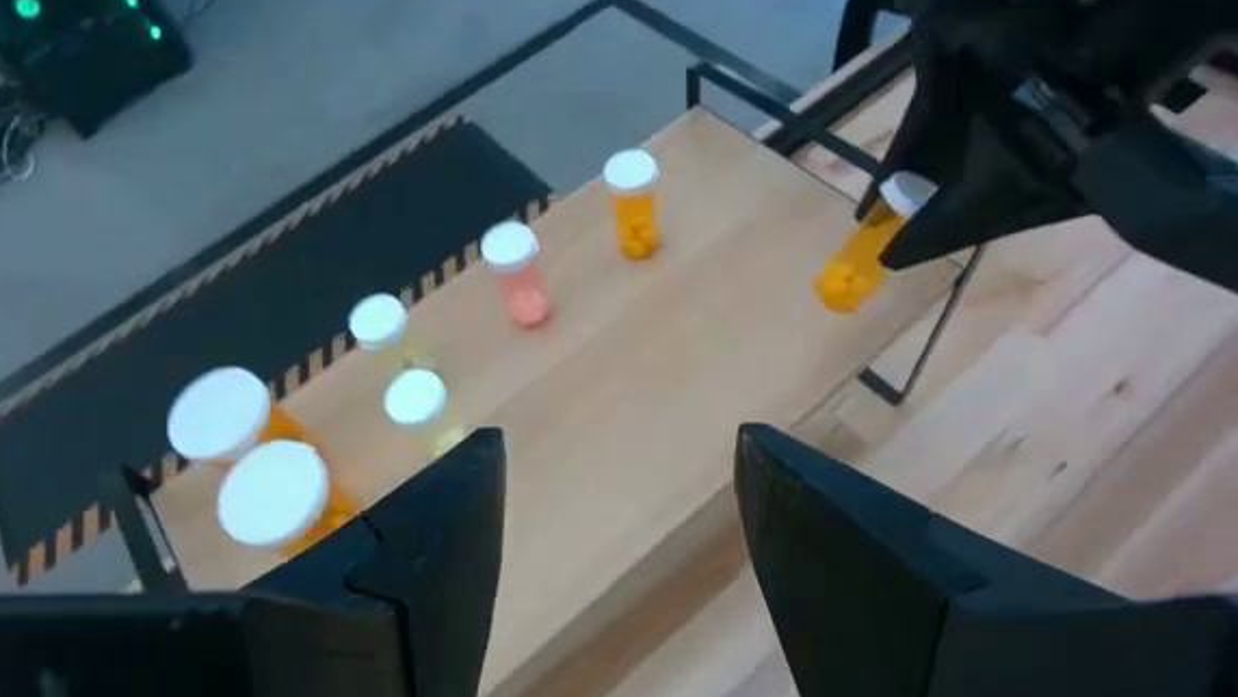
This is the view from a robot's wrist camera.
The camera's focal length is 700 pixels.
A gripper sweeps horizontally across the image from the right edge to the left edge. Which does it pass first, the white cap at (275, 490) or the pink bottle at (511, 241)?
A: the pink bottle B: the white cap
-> A
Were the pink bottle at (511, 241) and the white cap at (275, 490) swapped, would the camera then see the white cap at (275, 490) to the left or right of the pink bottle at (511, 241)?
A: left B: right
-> B
